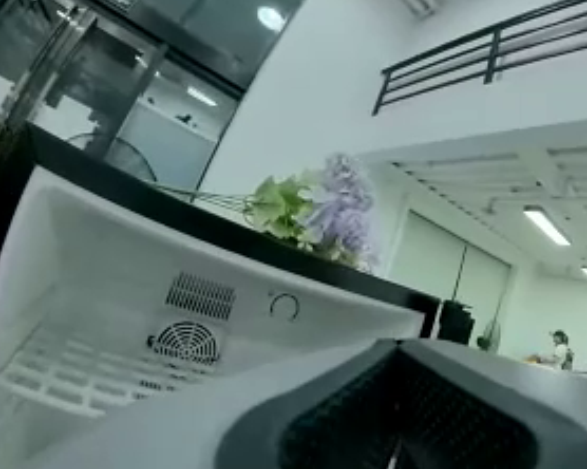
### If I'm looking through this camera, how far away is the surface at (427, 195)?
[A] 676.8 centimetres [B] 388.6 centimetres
B

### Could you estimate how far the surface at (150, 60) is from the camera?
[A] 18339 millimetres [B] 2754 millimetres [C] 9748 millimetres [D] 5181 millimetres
B

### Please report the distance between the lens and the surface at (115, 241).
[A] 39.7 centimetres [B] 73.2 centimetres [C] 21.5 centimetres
A

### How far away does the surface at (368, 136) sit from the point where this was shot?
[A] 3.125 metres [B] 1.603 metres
A

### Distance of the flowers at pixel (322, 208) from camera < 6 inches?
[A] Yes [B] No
B

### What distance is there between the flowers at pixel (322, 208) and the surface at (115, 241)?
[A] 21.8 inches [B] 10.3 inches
B

